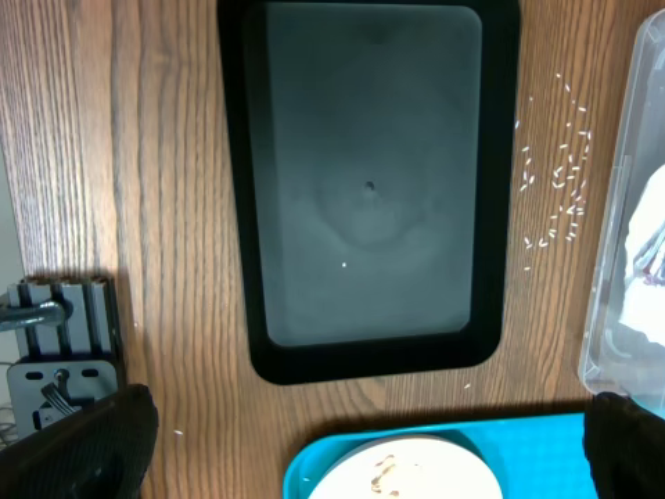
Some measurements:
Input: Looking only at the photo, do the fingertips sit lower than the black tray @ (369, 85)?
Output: yes
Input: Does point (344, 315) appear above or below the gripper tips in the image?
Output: above
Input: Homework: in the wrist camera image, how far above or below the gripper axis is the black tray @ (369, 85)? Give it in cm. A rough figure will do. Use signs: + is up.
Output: 4
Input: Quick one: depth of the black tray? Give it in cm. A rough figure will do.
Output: 32
